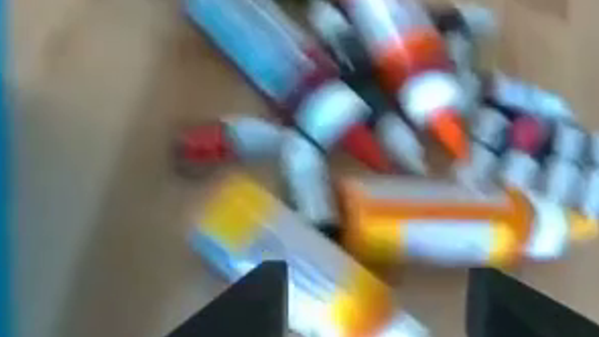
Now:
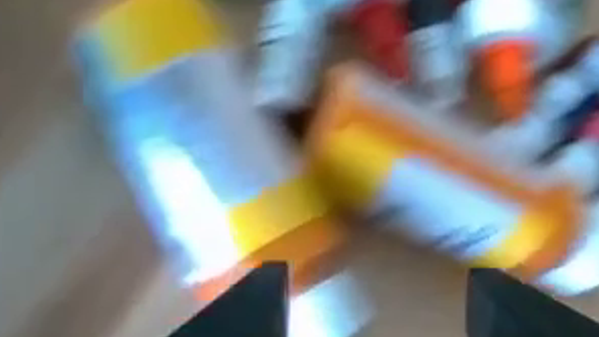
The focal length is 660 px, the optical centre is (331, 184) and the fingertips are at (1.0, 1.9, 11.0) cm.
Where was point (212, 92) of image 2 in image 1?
[283, 239]
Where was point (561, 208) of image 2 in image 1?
[517, 208]
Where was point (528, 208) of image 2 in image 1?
[496, 218]
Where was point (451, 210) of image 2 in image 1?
[446, 239]
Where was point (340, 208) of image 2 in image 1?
[380, 268]
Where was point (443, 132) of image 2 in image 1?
[427, 195]
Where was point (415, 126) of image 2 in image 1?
[408, 201]
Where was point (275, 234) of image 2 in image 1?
[357, 306]
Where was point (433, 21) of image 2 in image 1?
[387, 119]
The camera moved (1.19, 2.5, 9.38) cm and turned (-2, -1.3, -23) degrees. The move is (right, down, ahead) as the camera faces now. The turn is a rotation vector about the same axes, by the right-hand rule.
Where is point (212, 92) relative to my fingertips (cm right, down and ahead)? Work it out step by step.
Same point in image 1: (283, 239)
Lens distortion: small
Without the rotation = (283, 239) rotated by (2, 1.3, 23) degrees = (285, 196)
Disparity in y = 196 − 92 = 104 px
Pixels from centre = 196 − 184 = 12 px
Depth = (focal length × move down − pixels from centre × move ahead) ÷ disparity = (660 × 2.5 − 12 × 9.38) ÷ 104 = (1650 − 112.56) ÷ 104 = 1537.44 ÷ 104 = 14.8 cm
Right of the camera = (x − centre x) × depth ÷ focal length = (212 − 331) × 14.8 ÷ 660 = -2.7 cm
Down from the camera = (y − centre y) × depth ÷ focal length = (92 − 184) × 14.8 ÷ 660 = -2.1 cm
From the fingertips = (right, down, depth) − fingertips = (-2.7, -2.1, 14.8) − (1.0, 1.9, 11.0) = (-3.7, -4.0, 3.8) cm
Between the fingers? no
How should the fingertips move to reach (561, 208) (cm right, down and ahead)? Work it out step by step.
Same point in image 1: (517, 208)
Lens distortion: small
Without the rotation = (517, 208) rotated by (2, 1.3, 23) degrees = (513, 260)
Disparity in y = 260 − 208 = 52 px
Pixels from centre = 260 − 184 = 76 px
Depth = (focal length × move down − pixels from centre × move ahead) ÷ disparity = (660 × 2.5 − 76 × 9.38) ÷ 52 = (1650 − 712.88) ÷ 52 = 937.12 ÷ 52 = 18.0 cm
Right of the camera = (x − centre x) × depth ÷ focal length = (561 − 331) × 18.0 ÷ 660 = 6.3 cm
Down from the camera = (y − centre y) × depth ÷ focal length = (208 − 184) × 18.0 ÷ 660 = 0.7 cm
From the fingertips = (right, down, depth) − fingertips = (6.3, 0.7, 18.0) − (1.0, 1.9, 11.0) = (5.3, -1.2, 7.0) cm
Between the fingers? no
